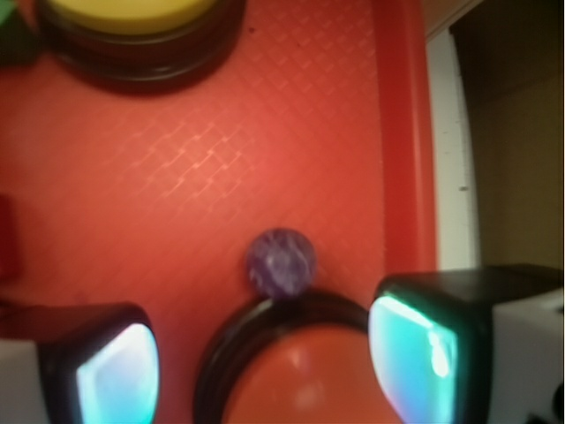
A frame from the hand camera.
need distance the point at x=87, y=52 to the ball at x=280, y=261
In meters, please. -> Around 0.104 meters.
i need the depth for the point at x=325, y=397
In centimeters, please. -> Close to 8.9 centimeters.
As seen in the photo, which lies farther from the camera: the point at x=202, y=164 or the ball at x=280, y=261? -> The point at x=202, y=164 is farther.
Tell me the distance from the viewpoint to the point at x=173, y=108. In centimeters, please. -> Somewhere near 11.9 centimeters.
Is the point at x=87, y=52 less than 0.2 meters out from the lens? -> Yes.
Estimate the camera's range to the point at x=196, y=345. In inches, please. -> 4.5 inches, roughly.
